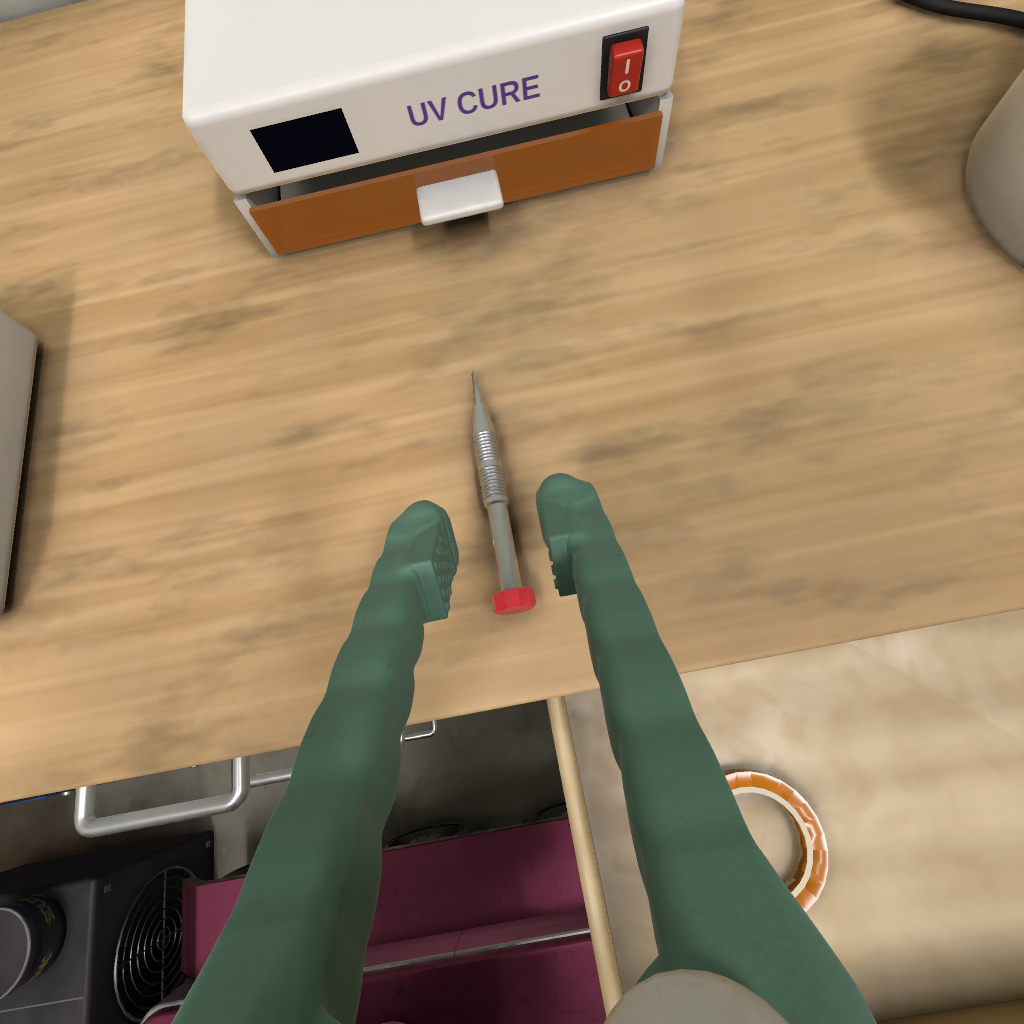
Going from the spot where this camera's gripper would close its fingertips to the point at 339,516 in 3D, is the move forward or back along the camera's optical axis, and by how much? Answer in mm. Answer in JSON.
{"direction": "forward", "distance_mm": 65}

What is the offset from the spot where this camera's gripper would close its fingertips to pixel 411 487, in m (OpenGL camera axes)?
(-0.040, 0.016, -0.066)

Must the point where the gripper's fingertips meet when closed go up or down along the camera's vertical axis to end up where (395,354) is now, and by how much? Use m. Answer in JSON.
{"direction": "up", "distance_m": 0.081}

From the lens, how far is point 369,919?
7.0cm

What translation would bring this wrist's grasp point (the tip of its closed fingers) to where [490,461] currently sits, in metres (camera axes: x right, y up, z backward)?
(-0.004, 0.026, -0.054)

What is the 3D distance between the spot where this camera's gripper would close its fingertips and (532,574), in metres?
0.05

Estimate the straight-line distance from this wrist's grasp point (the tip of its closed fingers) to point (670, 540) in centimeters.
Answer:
8.4

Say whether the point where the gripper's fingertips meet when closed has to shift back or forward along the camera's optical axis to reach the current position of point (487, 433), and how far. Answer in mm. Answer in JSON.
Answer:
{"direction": "forward", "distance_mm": 59}

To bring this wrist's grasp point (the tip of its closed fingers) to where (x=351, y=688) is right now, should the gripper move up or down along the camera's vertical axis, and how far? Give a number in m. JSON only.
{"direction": "down", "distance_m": 0.027}

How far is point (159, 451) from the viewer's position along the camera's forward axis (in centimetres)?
25.9

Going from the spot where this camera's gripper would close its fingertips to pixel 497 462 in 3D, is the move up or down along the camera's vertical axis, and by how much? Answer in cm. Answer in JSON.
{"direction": "up", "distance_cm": 2.6}

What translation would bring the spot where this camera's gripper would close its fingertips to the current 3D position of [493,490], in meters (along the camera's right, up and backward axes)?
(-0.003, 0.014, -0.049)

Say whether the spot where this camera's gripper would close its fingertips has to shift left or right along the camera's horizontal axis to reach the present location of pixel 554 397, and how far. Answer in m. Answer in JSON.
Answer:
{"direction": "right", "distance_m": 0.024}

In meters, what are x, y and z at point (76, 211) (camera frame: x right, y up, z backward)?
(-0.256, 0.177, -0.316)

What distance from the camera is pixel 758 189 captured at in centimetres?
26.9

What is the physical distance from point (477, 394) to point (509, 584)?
0.09 m

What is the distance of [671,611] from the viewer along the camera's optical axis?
21.1 cm

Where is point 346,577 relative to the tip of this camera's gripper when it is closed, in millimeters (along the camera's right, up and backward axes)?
(-66, -23, -56)
